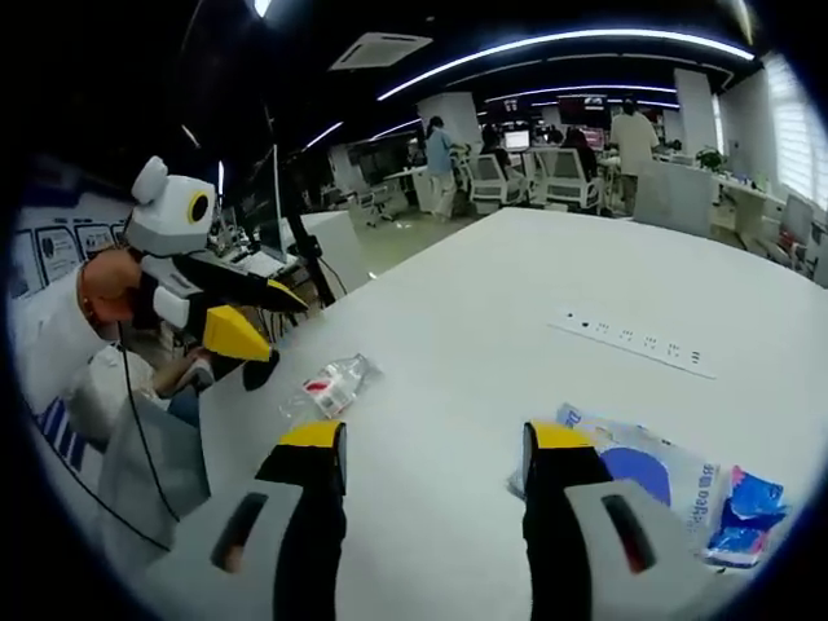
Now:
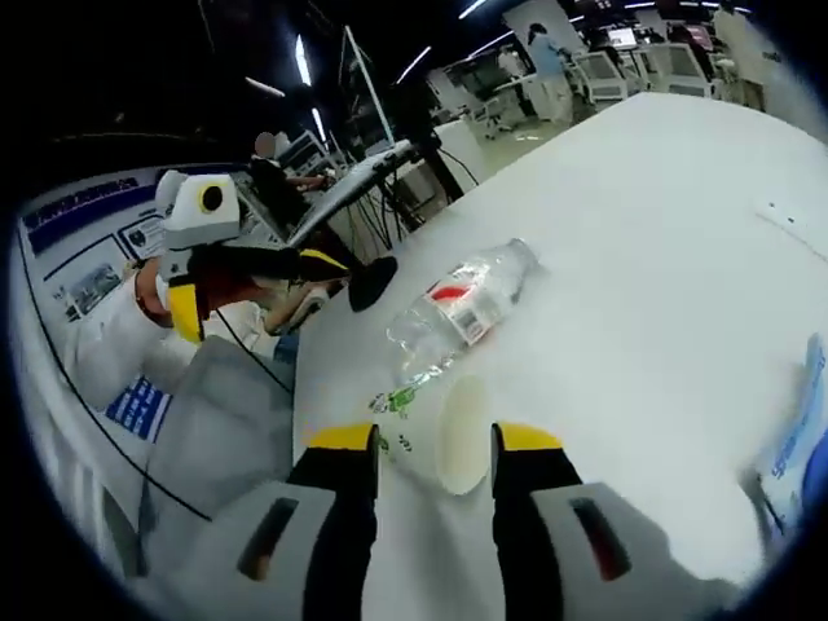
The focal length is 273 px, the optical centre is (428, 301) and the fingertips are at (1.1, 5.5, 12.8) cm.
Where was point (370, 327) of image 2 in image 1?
[262, 404]
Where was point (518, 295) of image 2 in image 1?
[359, 389]
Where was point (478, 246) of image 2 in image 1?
[337, 354]
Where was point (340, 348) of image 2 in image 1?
[240, 418]
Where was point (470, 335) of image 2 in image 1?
[330, 412]
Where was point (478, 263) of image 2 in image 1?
[334, 368]
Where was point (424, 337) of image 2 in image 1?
[303, 412]
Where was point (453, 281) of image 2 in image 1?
[320, 379]
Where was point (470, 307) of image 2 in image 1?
[329, 396]
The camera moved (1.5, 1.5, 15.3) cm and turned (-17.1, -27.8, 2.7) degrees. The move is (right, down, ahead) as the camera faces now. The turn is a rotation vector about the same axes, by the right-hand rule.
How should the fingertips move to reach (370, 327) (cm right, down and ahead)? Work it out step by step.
In image 1: (262, 404)
Lens distortion: too large to triangulate
Depth by eye ~ 35.1 cm
Right of the camera ~ -7.6 cm
Down from the camera ~ 3.5 cm
From the fingertips = (right, down, depth) - fingertips = (-7.6, 3.5, 35.1) - (1.1, 5.5, 12.8) = (-8.7, -2.0, 22.3) cm
Between the fingers? no
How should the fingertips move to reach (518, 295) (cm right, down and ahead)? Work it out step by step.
In image 1: (359, 389)
Lens distortion: too large to triangulate
Depth by eye ~ 23.7 cm
Right of the camera ~ 8.0 cm
Down from the camera ~ -0.5 cm
From the fingertips = (right, down, depth) - fingertips = (8.0, -0.5, 23.7) - (1.1, 5.5, 12.8) = (6.9, -6.0, 10.9) cm
Between the fingers? no
